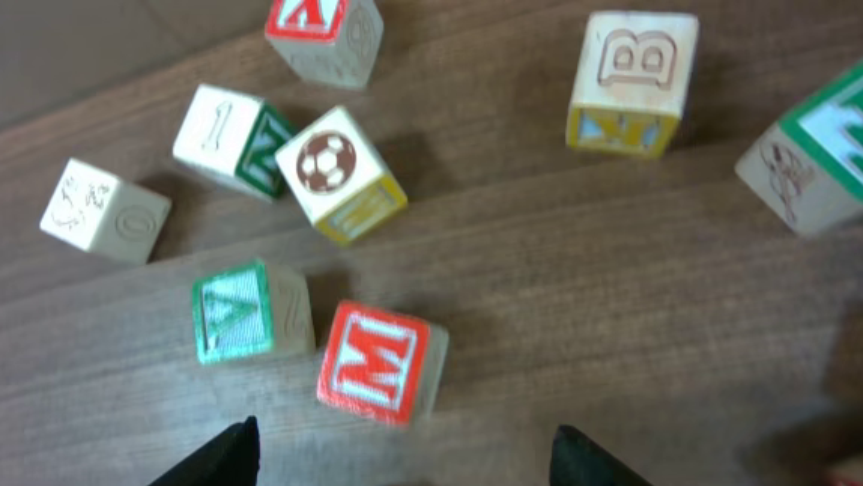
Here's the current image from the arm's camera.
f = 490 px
Question: The cream picture cube located at 105,215, left of the hand or right of it? Format: JSON
Answer: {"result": "left"}

Question: From fingertips to the red-edged cube located at 387,348, what's the distance, in metres? Format: JSON
Answer: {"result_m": 0.050}

Question: Going 0.2m along the direction the fingers point: short of the cream picture cube located at 105,215 still? Format: JSON
Answer: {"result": false}

